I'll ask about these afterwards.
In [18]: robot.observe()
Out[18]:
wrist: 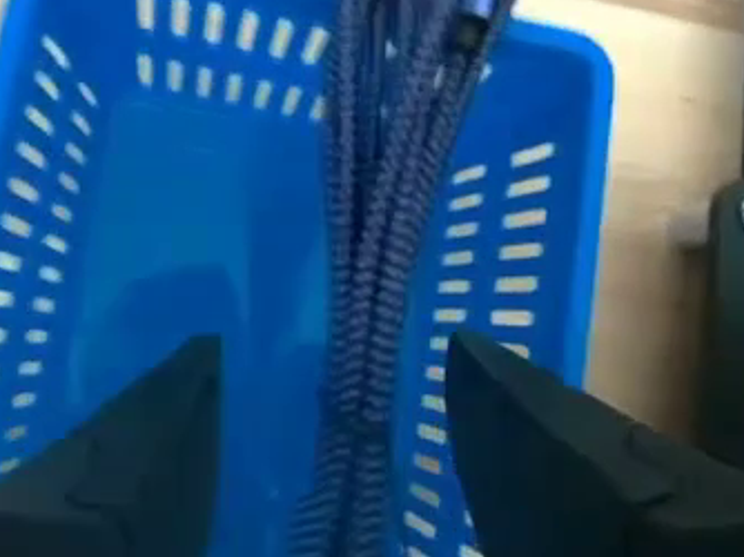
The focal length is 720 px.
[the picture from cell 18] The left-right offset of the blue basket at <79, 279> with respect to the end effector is 5.7 centimeters to the left.
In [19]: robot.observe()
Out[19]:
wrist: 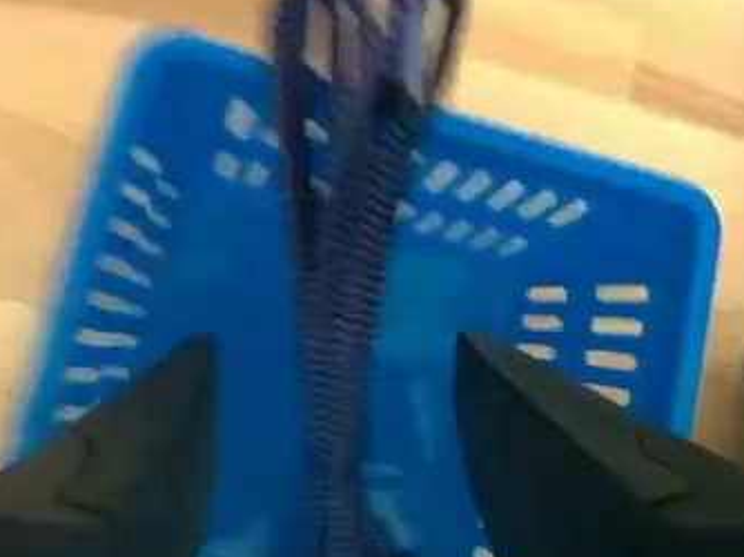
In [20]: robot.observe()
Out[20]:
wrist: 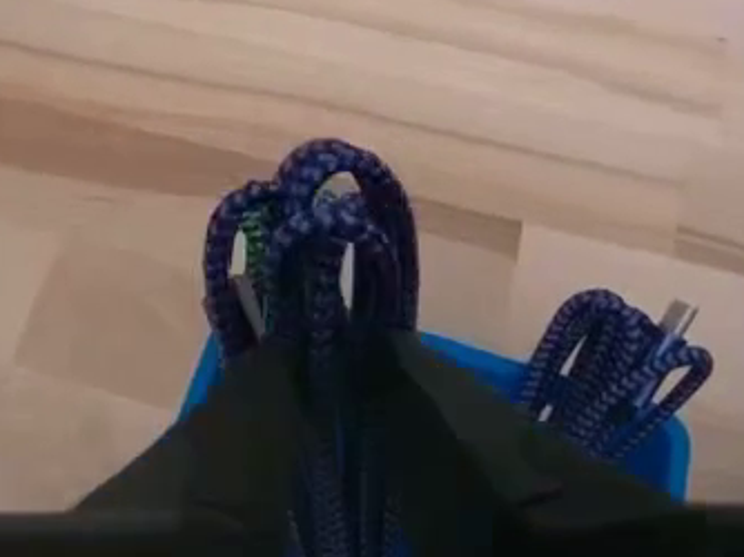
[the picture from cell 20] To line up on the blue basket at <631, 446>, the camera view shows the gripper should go down.
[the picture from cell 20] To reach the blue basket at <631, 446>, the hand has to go right.
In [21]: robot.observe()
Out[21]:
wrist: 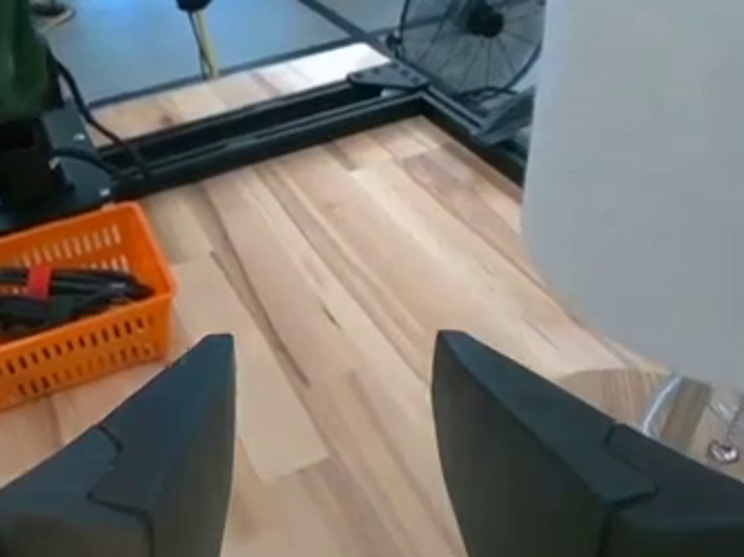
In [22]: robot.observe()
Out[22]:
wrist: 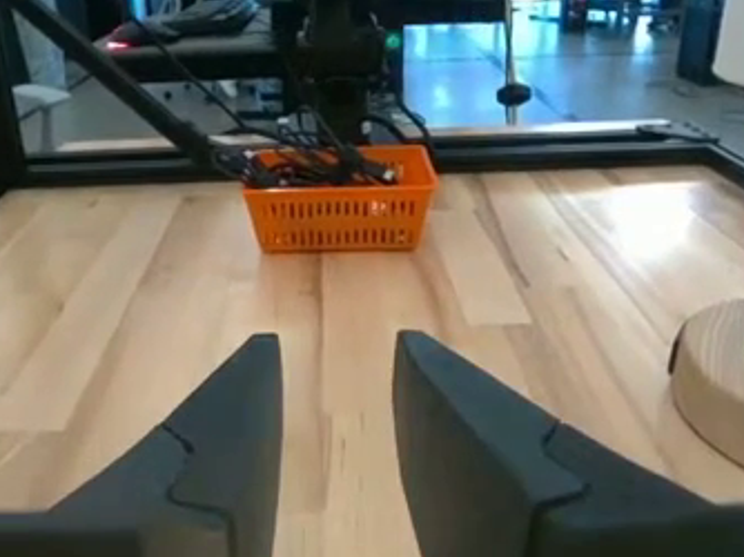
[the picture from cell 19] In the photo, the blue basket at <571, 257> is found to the right of the gripper.
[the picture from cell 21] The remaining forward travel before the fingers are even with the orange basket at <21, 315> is 30.4 centimeters.
